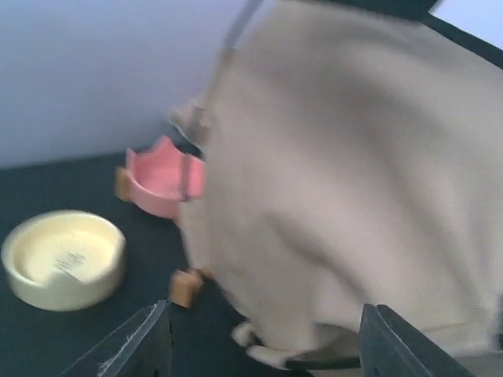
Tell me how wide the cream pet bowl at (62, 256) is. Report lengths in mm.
126 millimeters, roughly.
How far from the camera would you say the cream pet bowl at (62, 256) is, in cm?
I'd estimate 49 centimeters.
